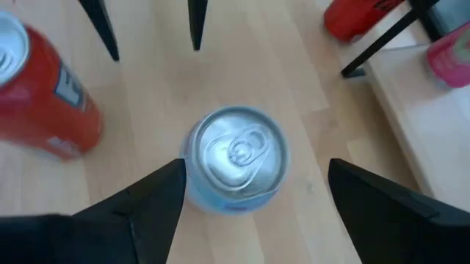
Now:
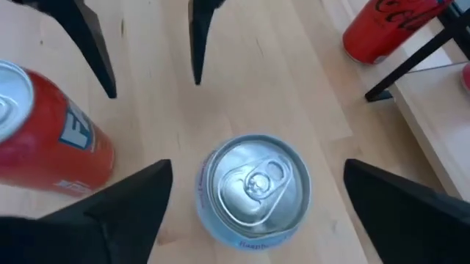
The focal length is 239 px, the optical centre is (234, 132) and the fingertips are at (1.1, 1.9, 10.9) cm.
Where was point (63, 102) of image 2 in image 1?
[57, 56]
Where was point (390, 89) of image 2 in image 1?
[364, 67]
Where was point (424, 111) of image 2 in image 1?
[392, 87]
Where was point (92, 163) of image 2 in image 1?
[82, 124]
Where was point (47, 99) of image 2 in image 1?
[42, 51]
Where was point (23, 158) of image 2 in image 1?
[17, 109]
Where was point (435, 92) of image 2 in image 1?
[402, 71]
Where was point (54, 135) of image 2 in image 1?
[49, 86]
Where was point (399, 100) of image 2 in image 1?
[371, 78]
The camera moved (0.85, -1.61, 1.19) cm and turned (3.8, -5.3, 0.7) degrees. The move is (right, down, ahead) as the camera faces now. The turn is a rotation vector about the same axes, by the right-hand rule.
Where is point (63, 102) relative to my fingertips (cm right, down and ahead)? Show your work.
In image 1: (57, 56)
Lens distortion: small
Corrected for the turn = (57, 56) rotated by (-3.8, 5.3, -0.7) degrees = (91, 79)
Shift in x = 91 - 63 = 28 px
Pixels from centre = 91 - 234 = -143 px
Depth = (focal length · move right - pixels from centre · move ahead) / shift = (239 · 0.85 - (-143) · 1.19) / 28 = (203.15 - (-170.17)) / 28 = 373.32 / 28 = 13.3 cm
Right of the camera ≈ -9.7 cm
Down from the camera ≈ -1.7 cm
Offset = (right, down, depth) - fingertips = (-9.7, -1.7, 13.3) - (1.1, 1.9, 10.9) = (-10.8, -3.6, 2.4) cm
Would closing now pinch that exact spot? no
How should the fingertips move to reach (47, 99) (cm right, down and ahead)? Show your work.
In image 1: (42, 51)
Lens distortion: small
Corrected for the turn = (42, 51) rotated by (-3.8, 5.3, -0.7) degrees = (78, 75)
Shift in x = 78 - 47 = 31 px
Pixels from centre = 78 - 234 = -156 px
Depth = (focal length · move right - pixels from centre · move ahead) / shift = (239 · 0.85 - (-156) · 1.19) / 31 = (203.15 - (-185.64)) / 31 = 388.79 / 31 = 12.5 cm
Right of the camera = (x - centre x) · depth / focal length = (47 - 234) · 12.5 / 239 = -9.8 cm
Down from the camera = (y - centre y) · depth / focal length = (99 - 132) · 12.5 / 239 = -1.7 cm
Offset = (right, down, depth) - fingertips = (-9.8, -1.7, 12.5) - (1.1, 1.9, 10.9) = (-10.9, -3.6, 1.6) cm
Would closing now pinch that exact spot? no
